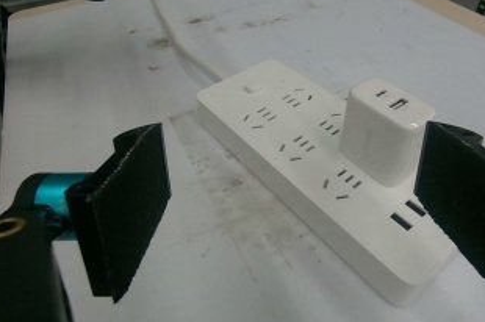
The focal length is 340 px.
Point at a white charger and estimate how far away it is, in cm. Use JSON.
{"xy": [387, 118], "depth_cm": 18.6}
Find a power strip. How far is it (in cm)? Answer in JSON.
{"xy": [269, 113], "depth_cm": 26.2}
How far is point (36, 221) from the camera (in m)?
0.065
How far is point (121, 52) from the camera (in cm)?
39.4
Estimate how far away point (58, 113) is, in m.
0.321
